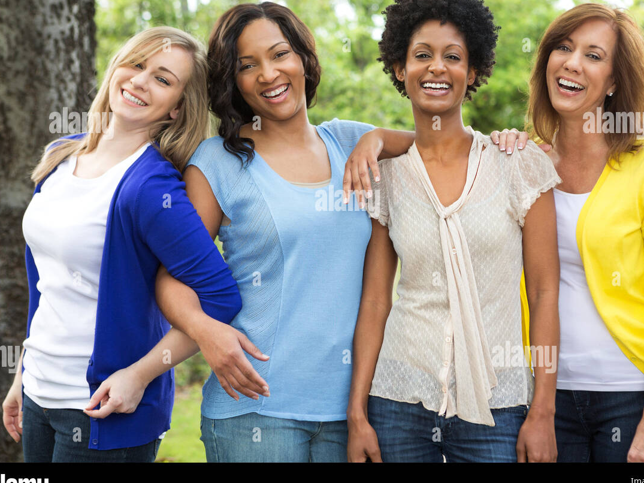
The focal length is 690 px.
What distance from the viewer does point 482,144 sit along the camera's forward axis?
8.47 feet

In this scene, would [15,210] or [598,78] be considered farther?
[15,210]

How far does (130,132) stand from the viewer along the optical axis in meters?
2.59

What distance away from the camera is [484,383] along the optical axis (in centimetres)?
239

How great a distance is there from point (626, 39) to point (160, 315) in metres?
2.06

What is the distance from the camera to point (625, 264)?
251 centimetres

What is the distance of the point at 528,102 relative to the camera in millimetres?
2967

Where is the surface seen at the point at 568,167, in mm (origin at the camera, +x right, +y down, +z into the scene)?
(970, -291, 2696)

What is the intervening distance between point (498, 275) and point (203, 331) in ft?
3.43

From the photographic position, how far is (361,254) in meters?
2.58

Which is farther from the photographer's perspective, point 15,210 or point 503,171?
point 15,210

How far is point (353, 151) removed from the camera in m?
2.68

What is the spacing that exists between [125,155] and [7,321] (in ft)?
6.06

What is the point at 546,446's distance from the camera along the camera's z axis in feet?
7.80

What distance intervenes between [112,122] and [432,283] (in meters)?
1.32

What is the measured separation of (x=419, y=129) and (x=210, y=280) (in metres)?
0.99

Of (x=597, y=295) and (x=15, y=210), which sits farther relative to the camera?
(x=15, y=210)

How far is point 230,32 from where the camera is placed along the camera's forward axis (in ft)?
8.44

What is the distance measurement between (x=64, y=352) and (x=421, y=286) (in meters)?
1.25

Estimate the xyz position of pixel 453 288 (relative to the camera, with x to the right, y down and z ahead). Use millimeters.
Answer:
(458, 164, 2408)

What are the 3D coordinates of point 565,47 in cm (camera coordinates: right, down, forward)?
(98, -78, 275)
